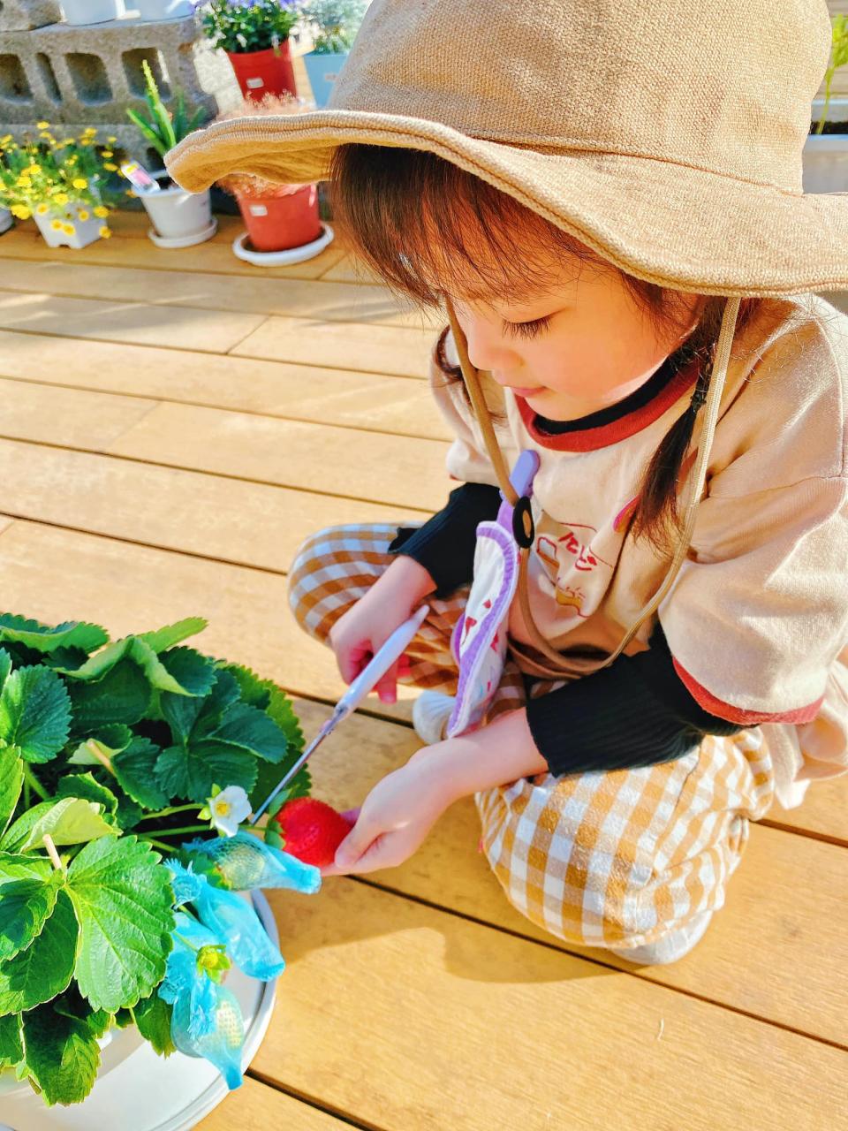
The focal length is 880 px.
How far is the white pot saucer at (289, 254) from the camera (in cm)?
204.9
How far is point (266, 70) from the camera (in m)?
2.156
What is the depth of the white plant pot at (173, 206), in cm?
217.2
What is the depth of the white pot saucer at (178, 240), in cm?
221.5
